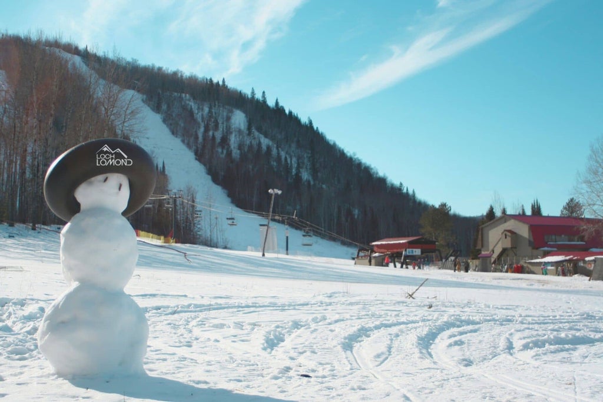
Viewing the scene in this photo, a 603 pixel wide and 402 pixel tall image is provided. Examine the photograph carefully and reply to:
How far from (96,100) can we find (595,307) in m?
41.3

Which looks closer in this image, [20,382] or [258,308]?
[20,382]

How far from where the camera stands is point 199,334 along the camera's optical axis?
882 centimetres

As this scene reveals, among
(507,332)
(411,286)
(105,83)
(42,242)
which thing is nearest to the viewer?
(507,332)

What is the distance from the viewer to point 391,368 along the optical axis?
7047 mm

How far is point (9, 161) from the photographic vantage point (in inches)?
1549

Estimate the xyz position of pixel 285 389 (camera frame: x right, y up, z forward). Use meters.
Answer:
(-0.18, -2.05, 5.46)

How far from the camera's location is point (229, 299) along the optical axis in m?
13.6

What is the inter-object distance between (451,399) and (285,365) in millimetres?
2291

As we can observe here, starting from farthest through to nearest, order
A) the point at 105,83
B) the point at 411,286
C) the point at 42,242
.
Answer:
the point at 105,83, the point at 42,242, the point at 411,286

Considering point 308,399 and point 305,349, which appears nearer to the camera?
point 308,399

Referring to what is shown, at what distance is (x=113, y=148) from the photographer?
17.9 ft

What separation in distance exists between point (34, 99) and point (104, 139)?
119 ft

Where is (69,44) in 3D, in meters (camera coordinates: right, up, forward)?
(-25.17, 17.01, 54.50)

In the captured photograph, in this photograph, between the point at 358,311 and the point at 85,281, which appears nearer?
the point at 85,281

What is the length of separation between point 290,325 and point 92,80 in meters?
41.9

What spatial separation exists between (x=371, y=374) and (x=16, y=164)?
41.2m

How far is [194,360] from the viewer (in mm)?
6805

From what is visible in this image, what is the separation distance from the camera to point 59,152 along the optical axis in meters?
40.0

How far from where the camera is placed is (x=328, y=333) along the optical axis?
9.42m

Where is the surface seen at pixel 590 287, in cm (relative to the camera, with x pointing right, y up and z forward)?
(1382, -413, 2395)

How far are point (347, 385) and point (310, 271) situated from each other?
81.1 ft

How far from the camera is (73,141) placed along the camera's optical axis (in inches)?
1500
